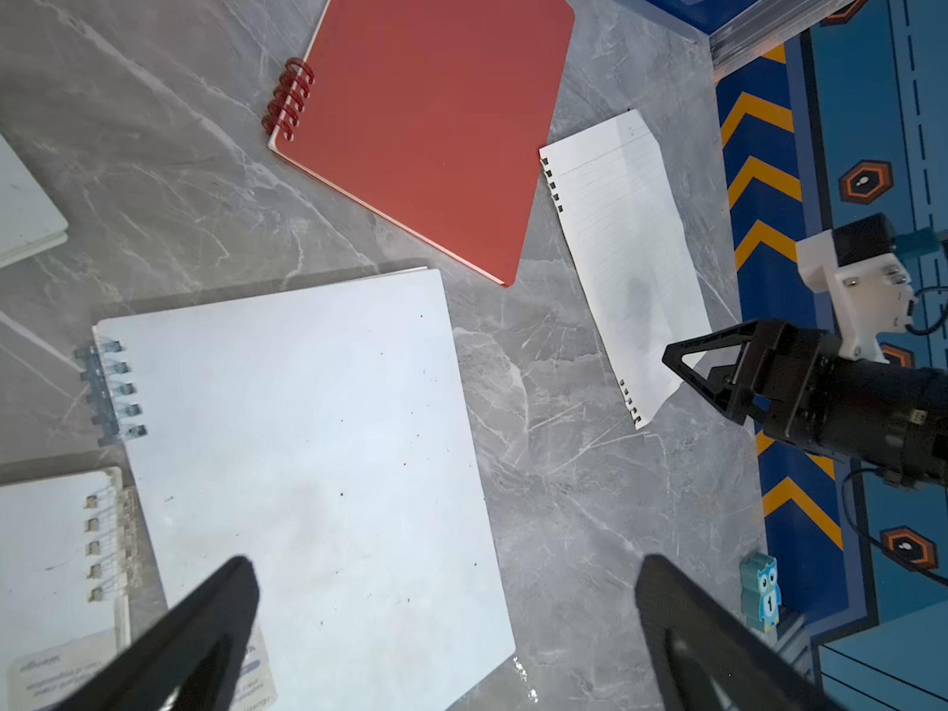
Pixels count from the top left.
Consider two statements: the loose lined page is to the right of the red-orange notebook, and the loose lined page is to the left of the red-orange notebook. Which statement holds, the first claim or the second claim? The first claim.
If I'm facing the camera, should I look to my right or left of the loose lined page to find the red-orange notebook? Right.
